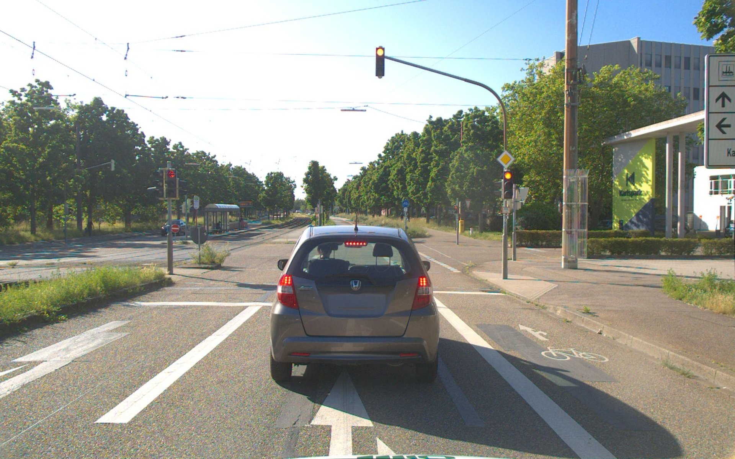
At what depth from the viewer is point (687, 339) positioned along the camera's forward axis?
8283mm

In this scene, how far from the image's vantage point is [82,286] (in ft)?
37.8

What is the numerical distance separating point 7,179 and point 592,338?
5511 cm

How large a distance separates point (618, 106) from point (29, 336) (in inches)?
1990

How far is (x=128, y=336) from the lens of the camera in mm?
8636

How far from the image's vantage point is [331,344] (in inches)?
222

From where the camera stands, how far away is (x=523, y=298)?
46.1 feet

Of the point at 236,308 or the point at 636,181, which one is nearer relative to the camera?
the point at 236,308

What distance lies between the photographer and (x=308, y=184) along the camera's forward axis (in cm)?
5675

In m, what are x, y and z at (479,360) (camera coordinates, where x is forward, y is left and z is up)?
(7.27, -1.25, -1.51)

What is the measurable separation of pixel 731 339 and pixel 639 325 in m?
1.34

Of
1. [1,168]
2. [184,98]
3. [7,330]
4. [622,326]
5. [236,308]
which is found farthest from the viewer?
[1,168]

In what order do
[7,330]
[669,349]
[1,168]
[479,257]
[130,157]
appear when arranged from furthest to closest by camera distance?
[130,157]
[1,168]
[479,257]
[7,330]
[669,349]

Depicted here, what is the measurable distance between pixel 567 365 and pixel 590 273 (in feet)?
45.7

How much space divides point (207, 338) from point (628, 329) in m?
6.02

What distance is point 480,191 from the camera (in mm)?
54717

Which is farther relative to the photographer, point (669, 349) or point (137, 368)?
point (669, 349)

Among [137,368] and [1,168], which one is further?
[1,168]

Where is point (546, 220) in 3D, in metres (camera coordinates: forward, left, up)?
(49.65, -13.86, 0.42)

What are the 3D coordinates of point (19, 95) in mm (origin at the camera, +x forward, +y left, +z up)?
(54747, 31336, 10976)

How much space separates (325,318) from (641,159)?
49.6m

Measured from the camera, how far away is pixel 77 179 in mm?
55270

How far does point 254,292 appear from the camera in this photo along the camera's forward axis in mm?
14245
